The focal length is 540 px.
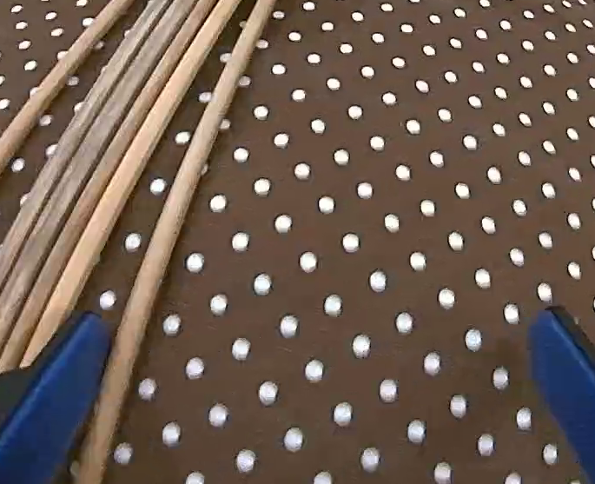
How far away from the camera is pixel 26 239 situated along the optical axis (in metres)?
0.126

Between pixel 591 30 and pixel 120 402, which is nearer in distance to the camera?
pixel 120 402

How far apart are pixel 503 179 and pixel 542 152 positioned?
0.019 metres

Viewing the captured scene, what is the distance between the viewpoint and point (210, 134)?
14.1 cm

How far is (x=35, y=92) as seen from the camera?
146 millimetres

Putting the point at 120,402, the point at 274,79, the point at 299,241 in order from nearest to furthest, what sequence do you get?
the point at 120,402
the point at 299,241
the point at 274,79

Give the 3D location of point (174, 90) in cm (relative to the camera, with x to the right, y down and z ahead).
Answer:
(-3.5, -4.2, 14.5)

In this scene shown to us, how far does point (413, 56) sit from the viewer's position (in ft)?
0.534

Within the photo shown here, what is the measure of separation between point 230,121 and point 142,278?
0.053 m

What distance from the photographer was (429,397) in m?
0.118

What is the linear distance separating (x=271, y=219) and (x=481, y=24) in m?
0.107

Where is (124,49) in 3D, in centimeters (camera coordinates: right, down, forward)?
(-5.4, -5.7, 15.1)

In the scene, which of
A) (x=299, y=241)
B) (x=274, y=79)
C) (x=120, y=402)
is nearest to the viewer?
(x=120, y=402)

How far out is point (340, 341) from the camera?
123mm

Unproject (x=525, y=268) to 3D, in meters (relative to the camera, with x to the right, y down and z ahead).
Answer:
(0.059, 0.008, 0.133)

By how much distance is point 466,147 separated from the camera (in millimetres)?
149

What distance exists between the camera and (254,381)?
4.68 inches

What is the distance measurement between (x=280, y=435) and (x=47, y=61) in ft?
0.435

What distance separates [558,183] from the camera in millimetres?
145

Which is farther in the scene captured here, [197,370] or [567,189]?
[567,189]

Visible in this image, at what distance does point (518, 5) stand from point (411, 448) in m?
0.161

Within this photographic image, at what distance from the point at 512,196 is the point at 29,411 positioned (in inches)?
5.08
